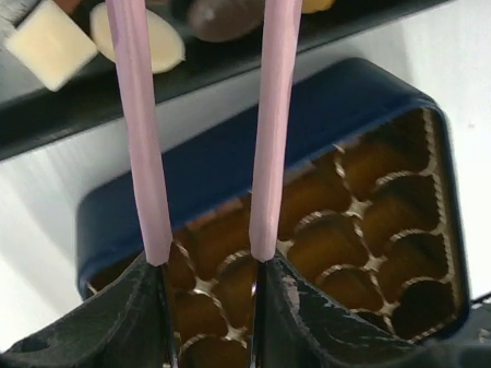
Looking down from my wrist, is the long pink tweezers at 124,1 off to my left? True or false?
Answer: True
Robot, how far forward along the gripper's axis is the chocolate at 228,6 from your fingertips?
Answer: 4.1 in
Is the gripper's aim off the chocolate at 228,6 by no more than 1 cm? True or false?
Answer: False
